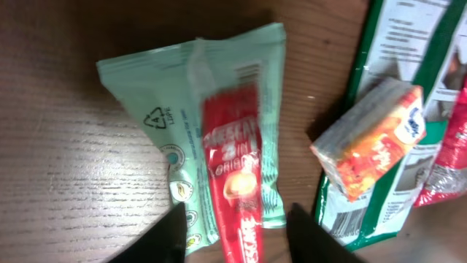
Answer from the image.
Q: Turn this photo 90° to the right: does the red stick pack located at (230, 128) end up above or below the mint packet located at (143, 76)? Answer in JSON.
A: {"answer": "below"}
Q: Suppose each object is pasted where the other one was. Is the mint packet located at (143, 76) now to the right or left of the red stick pack located at (230, 128)? Answer in JSON.
A: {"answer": "right"}
